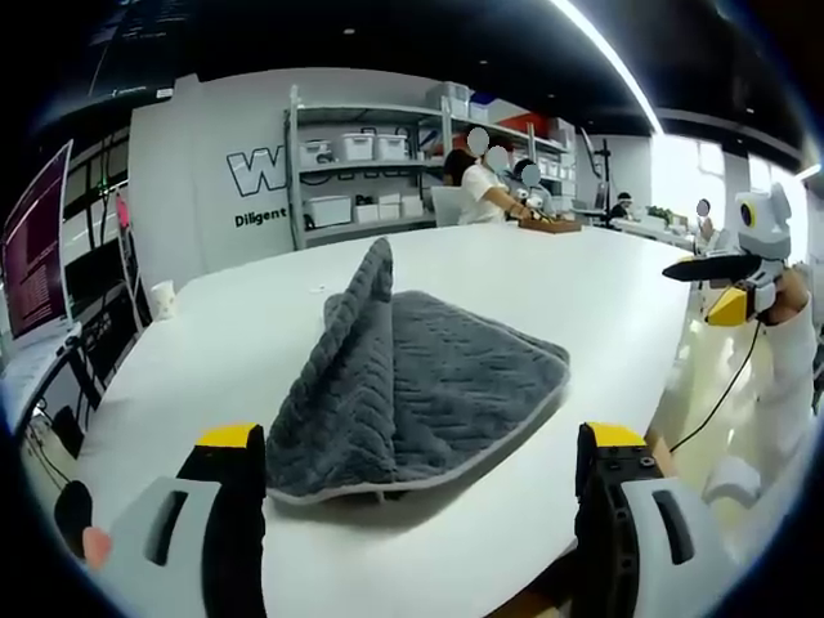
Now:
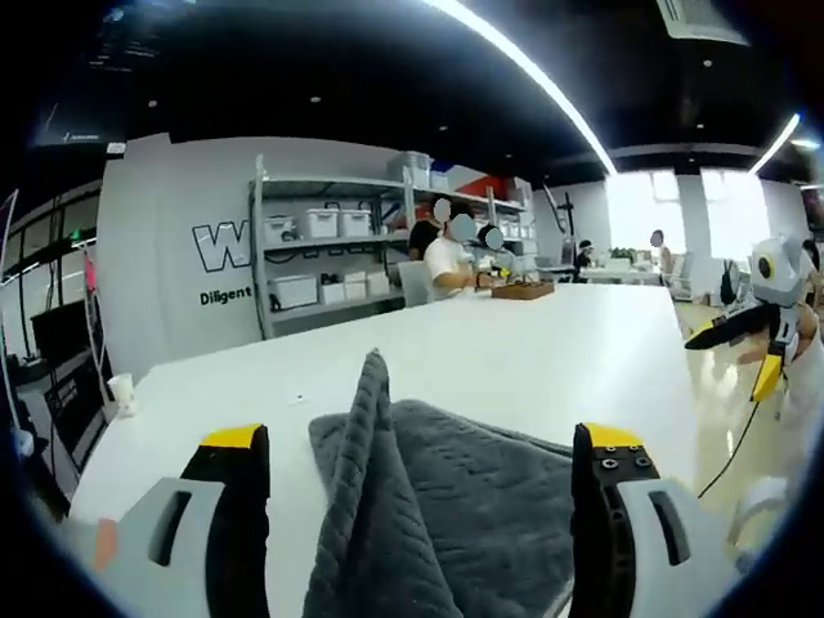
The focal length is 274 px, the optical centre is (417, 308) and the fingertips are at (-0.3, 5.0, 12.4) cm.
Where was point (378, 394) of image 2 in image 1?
[380, 268]
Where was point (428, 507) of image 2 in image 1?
[401, 359]
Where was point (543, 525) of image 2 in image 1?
[492, 388]
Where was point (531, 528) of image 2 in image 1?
[480, 388]
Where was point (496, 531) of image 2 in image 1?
[450, 384]
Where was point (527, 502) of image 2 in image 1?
[483, 368]
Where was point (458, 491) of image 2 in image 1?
[430, 351]
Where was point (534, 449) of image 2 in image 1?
[507, 335]
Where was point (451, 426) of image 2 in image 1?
[441, 310]
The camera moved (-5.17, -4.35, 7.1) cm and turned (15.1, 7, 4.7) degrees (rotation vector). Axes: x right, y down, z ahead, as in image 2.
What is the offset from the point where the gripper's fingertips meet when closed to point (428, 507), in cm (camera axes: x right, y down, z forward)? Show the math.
In image 1: (401, 359)
Lens distortion: too large to triangulate
Depth by eye ≈ 19.3 cm
Right of the camera ≈ 1.0 cm
Down from the camera ≈ 17.5 cm
Offset = (right, down, depth) - fingertips = (1.0, 17.5, 19.3) - (-0.3, 5.0, 12.4) = (1.3, 12.5, 6.9) cm
Would closing now pinch that exact spot? no
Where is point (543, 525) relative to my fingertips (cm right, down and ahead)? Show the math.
In image 1: (492, 388)
Lens distortion: too large to triangulate
Depth by eye ≈ 14.8 cm
Right of the camera ≈ 10.1 cm
Down from the camera ≈ 17.4 cm
Offset = (right, down, depth) - fingertips = (10.1, 17.4, 14.8) - (-0.3, 5.0, 12.4) = (10.4, 12.4, 2.4) cm
Would closing now pinch that exact spot? no
